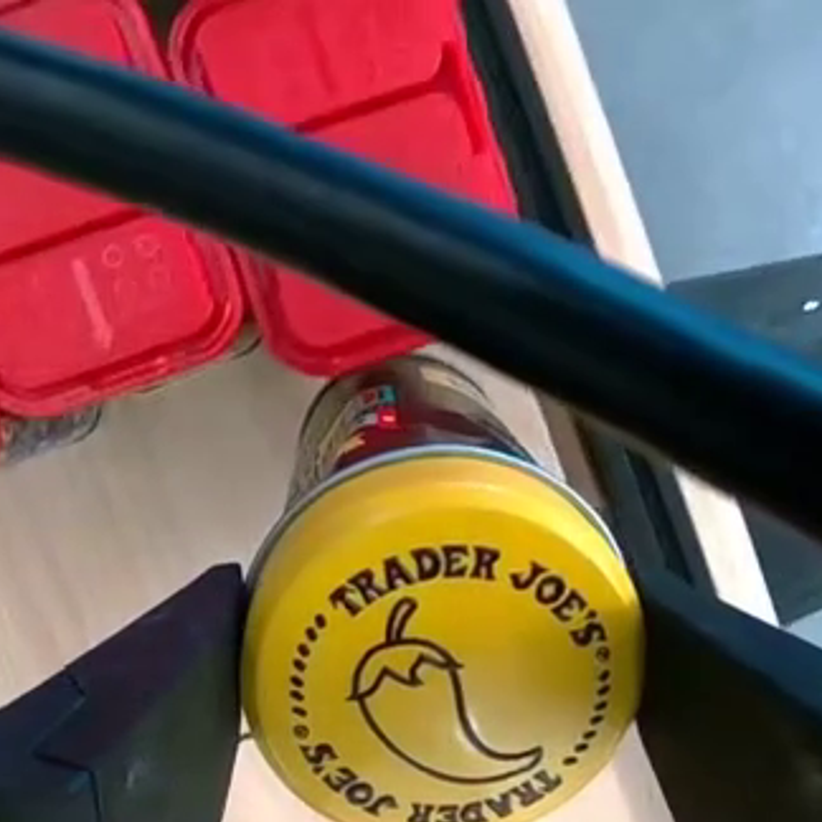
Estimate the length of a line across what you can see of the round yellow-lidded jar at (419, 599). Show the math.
Actual size ≈ 4.4 cm
Endpoints: (253, 583), (639, 622)
Apparent size = √((639 − 253)² + (622 − 583)²) = 388 px
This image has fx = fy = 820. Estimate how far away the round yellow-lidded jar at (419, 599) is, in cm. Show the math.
Distance from the camera = focal length × actual size ÷ apparent size = 820 × 4.4 ÷ 388 = 9.3 cm
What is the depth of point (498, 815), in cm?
9.9
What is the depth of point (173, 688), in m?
0.074
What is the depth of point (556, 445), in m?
0.239
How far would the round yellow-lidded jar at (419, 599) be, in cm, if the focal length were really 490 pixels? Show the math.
Distance from the camera = focal length × actual size ÷ apparent size = 490 × 4.4 ÷ 388 = 5.6 cm
